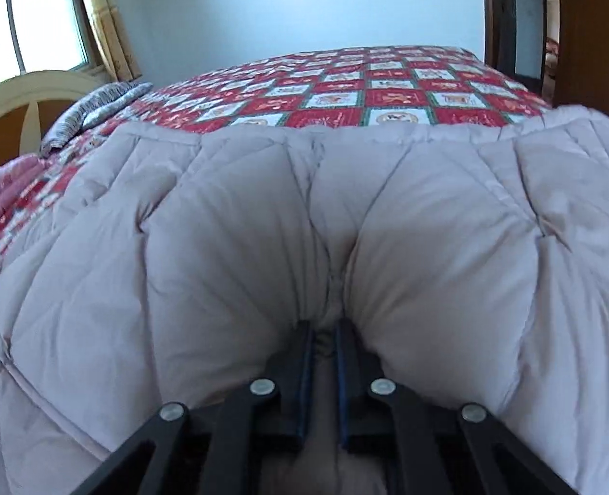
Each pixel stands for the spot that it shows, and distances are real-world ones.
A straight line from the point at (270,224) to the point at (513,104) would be 45.3 centimeters long.
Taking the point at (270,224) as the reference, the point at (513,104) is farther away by 20.7 centimeters.
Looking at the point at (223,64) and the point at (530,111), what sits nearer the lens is the point at (530,111).
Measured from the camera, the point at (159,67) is 177.2 centimeters away.
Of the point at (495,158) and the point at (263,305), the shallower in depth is the point at (263,305).
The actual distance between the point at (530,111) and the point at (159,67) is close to 239.1 centimeters.
